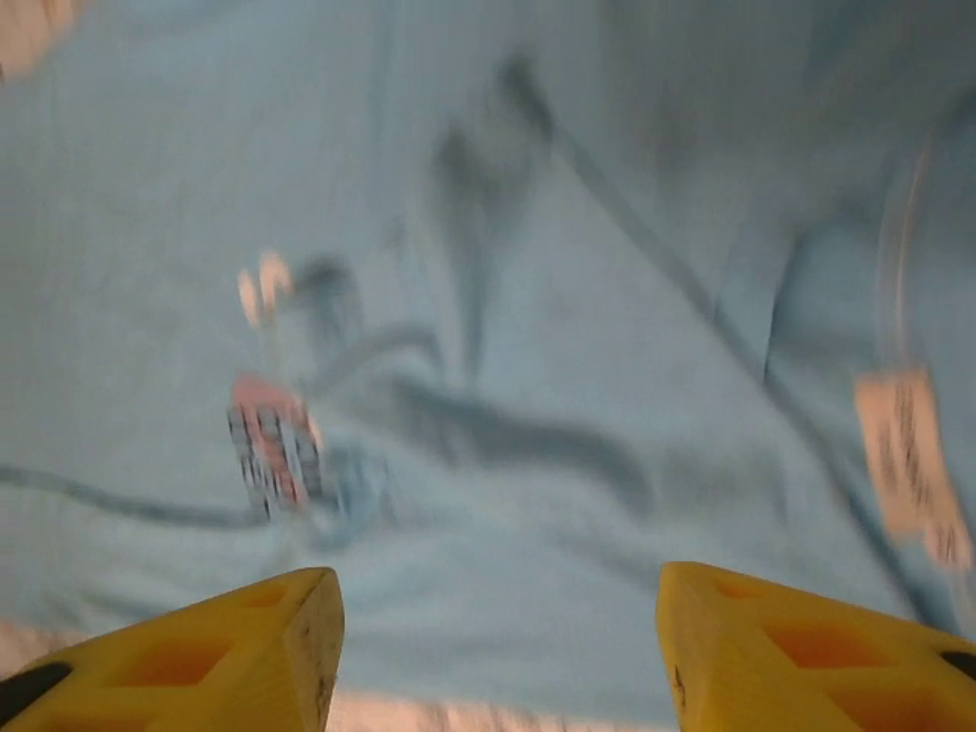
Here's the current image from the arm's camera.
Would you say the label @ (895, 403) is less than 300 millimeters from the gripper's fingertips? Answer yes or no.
yes
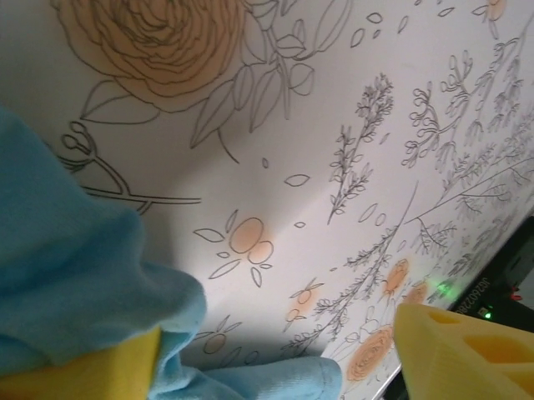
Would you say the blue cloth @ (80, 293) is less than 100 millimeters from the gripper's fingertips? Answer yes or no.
yes
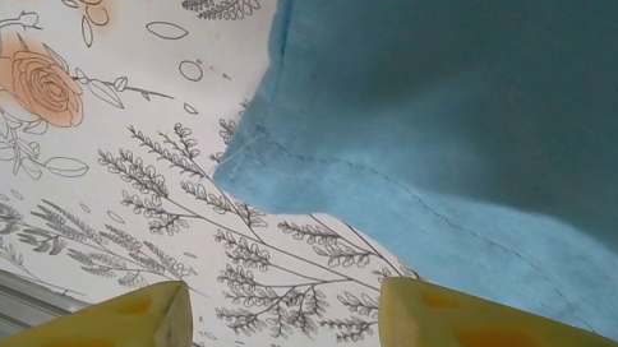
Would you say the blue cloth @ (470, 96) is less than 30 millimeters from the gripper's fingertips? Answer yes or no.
no
